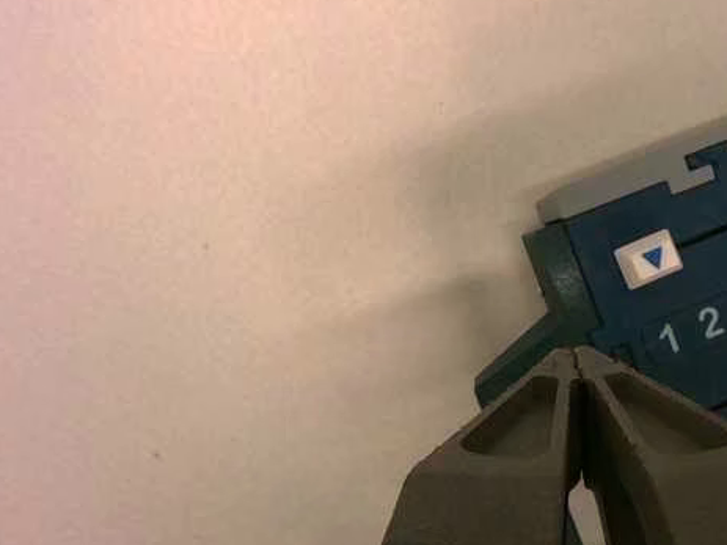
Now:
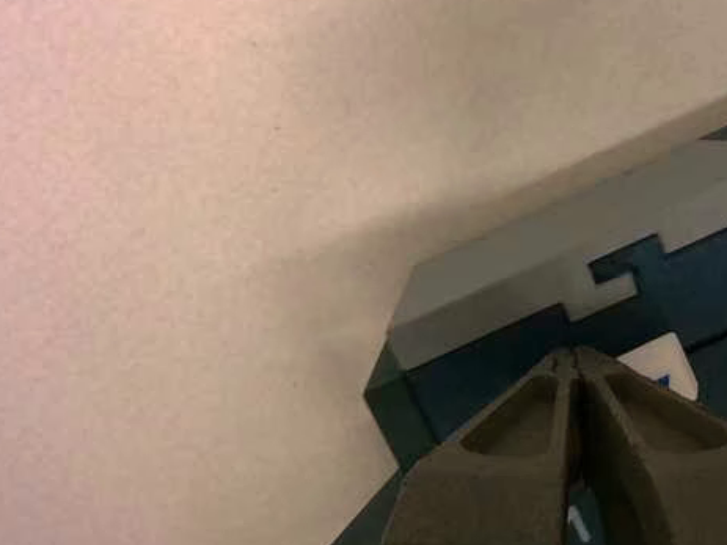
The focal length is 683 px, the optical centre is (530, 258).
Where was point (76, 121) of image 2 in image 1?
[302, 89]
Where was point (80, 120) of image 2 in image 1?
[305, 88]
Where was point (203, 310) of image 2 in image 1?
[373, 232]
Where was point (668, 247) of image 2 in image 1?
out of view
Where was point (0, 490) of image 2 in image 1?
[202, 364]
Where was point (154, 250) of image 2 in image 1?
[344, 185]
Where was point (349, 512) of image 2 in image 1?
[464, 403]
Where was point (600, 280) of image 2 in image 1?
[692, 167]
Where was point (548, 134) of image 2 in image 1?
[634, 119]
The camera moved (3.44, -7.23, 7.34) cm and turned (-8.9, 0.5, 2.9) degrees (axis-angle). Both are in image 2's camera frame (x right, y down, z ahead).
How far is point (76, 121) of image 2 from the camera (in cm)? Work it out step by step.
Same point in image 1: (302, 89)
Lens distortion: small
Without the rotation = (302, 89) rotated by (8.9, -0.5, -2.9) degrees = (272, -17)
Disparity in x = 272 − 76 = 196 px
Pixels from centre = 272 − 530 = -258 px
Depth = (focal length × move right − pixels from centre × move ahead) ÷ disparity = (683 × 3.44 − (-258) × 7.34) ÷ 196 = (2349.52 − (-1893.72)) ÷ 196 = 4243.24 ÷ 196 = 21.6 cm
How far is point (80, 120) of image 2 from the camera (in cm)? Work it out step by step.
Same point in image 1: (305, 88)
Lens distortion: small
Without the rotation = (305, 88) rotated by (8.9, -0.5, -2.9) degrees = (275, -18)
Disparity in x = 275 − 80 = 195 px
Pixels from centre = 275 − 530 = -255 px
Depth = (focal length × move right − pixels from centre × move ahead) ÷ disparity = (683 × 3.44 − (-255) × 7.34) ÷ 195 = (2349.52 − (-1871.7)) ÷ 195 = 4221.22 ÷ 195 = 21.6 cm
